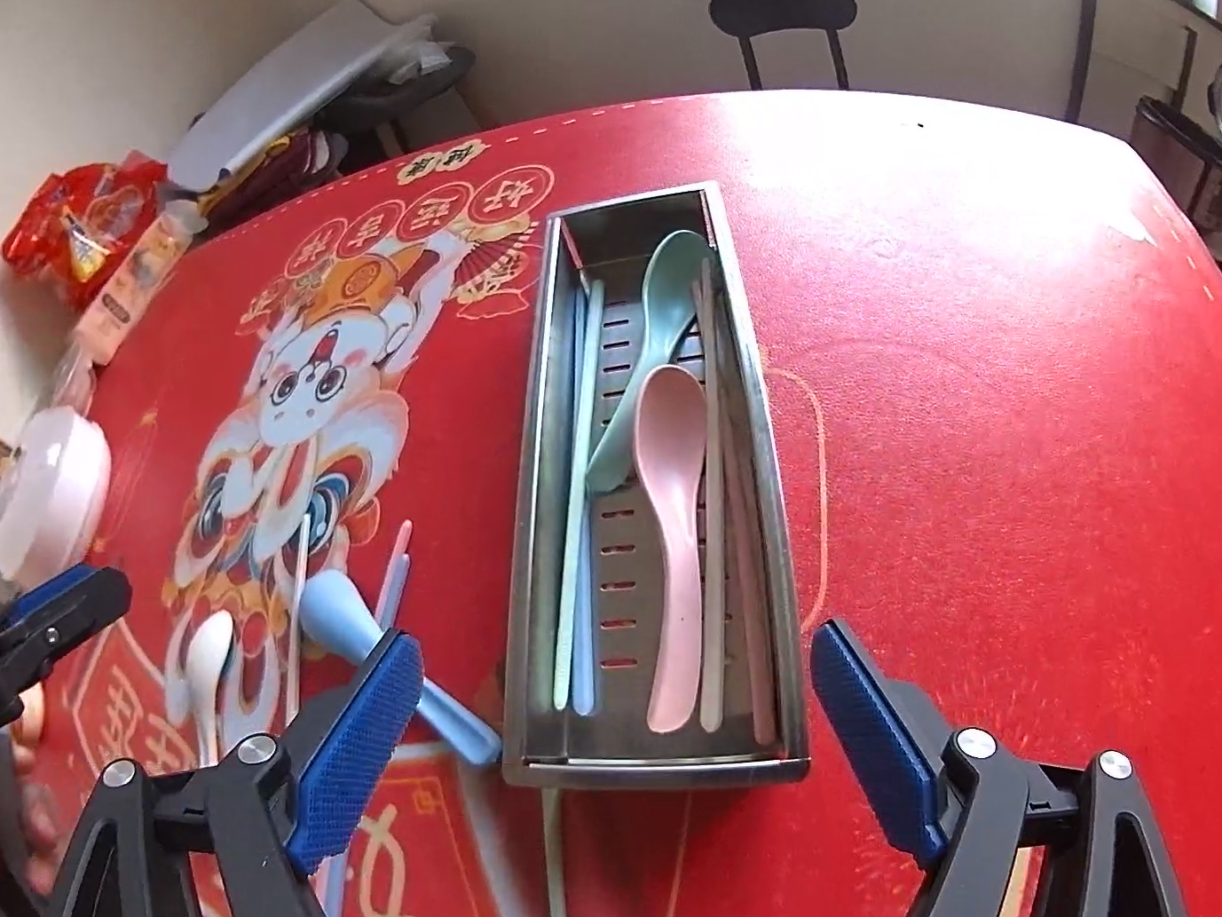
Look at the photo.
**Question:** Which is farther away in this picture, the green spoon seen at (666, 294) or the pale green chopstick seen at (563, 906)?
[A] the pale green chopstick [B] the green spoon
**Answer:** [B] the green spoon

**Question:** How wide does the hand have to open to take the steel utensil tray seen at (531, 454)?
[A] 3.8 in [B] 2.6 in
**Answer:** [A] 3.8 in

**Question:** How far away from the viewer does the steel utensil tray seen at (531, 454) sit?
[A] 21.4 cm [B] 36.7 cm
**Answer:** [A] 21.4 cm

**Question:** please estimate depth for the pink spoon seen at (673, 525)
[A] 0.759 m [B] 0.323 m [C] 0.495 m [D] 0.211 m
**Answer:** [D] 0.211 m

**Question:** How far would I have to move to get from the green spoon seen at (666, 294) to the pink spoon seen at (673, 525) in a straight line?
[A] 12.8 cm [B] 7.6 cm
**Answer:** [A] 12.8 cm

